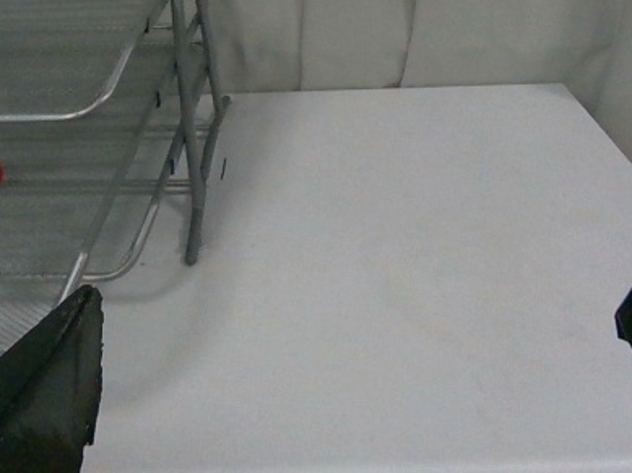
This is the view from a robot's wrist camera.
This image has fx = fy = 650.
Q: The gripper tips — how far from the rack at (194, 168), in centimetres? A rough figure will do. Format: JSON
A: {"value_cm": 44}
